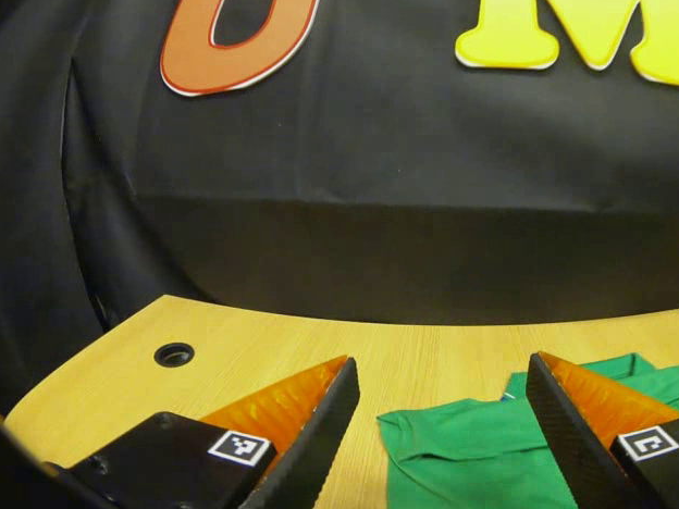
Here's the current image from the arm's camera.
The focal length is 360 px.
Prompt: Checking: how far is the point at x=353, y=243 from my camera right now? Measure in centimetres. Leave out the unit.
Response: 38.2

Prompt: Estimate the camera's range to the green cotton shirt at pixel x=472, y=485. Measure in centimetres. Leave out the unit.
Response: 18.0

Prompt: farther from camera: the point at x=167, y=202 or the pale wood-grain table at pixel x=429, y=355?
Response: point at x=167, y=202

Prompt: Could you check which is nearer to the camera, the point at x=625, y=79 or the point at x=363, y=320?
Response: point at x=625, y=79

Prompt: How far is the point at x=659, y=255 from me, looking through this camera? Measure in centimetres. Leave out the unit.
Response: 27.2

